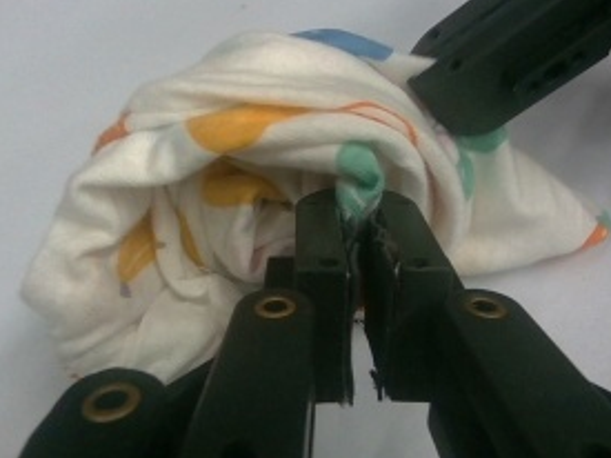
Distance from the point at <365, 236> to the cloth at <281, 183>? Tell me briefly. ~1.8 cm
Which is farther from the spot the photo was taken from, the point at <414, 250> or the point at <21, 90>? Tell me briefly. the point at <21, 90>
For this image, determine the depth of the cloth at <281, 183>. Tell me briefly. Looks like 8.9 cm.
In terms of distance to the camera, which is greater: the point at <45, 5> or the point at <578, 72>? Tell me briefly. I think the point at <45, 5>.
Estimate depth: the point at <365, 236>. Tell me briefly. That's 8.8 cm.
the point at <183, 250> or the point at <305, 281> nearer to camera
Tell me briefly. It looks like the point at <305, 281> is nearer.
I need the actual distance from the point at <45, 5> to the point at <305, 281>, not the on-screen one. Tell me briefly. It comes to 19.4 cm.
